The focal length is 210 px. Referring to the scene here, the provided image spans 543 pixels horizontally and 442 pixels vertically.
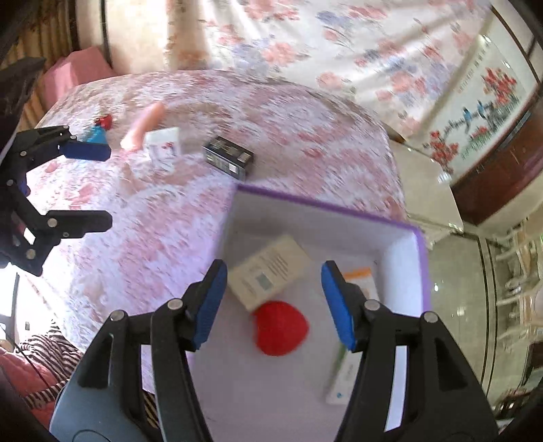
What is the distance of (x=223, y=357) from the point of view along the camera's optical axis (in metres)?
0.21

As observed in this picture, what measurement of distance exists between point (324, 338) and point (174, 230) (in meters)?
0.26

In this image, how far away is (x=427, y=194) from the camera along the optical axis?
779 mm

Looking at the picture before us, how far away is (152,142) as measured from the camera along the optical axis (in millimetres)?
306

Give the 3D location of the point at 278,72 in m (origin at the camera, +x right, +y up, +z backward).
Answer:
(0.015, 0.562, -0.705)

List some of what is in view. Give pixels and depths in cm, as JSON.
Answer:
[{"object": "white carton", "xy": [163, 148], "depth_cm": 32.2}, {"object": "purple box", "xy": [423, 265], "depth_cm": 20.4}, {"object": "red ball", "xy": [282, 328], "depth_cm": 20.3}, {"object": "orange-and-white packet", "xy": [360, 275], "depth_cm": 26.3}, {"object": "black box", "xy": [229, 158], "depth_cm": 31.6}, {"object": "beige carton", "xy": [268, 272], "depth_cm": 22.3}]

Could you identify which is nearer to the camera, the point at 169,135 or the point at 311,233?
the point at 311,233

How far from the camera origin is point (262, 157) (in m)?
0.38

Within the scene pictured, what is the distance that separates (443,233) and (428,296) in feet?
3.05

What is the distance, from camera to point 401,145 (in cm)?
92.5

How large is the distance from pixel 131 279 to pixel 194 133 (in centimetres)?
29.9

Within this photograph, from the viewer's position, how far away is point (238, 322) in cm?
23.5

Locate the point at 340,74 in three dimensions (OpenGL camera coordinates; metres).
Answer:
(0.262, 0.546, -0.667)

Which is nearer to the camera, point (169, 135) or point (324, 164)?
point (169, 135)

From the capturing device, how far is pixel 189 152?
0.36 meters

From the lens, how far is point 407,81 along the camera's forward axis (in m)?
0.61

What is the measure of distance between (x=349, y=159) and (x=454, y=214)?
836 millimetres

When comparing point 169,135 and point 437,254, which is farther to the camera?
point 437,254
